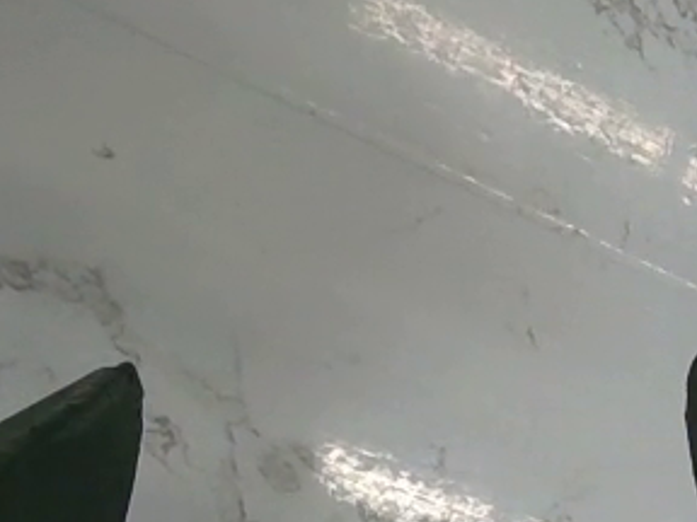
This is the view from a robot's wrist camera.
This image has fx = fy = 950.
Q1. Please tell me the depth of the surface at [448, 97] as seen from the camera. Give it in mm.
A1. approximately 225 millimeters

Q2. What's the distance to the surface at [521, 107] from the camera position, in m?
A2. approximately 0.228 meters

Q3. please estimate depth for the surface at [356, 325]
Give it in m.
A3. approximately 0.228 meters

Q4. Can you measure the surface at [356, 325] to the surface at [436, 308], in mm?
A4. approximately 20 millimeters

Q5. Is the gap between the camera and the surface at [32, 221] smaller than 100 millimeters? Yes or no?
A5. no

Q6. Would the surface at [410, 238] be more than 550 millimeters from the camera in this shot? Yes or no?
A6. no

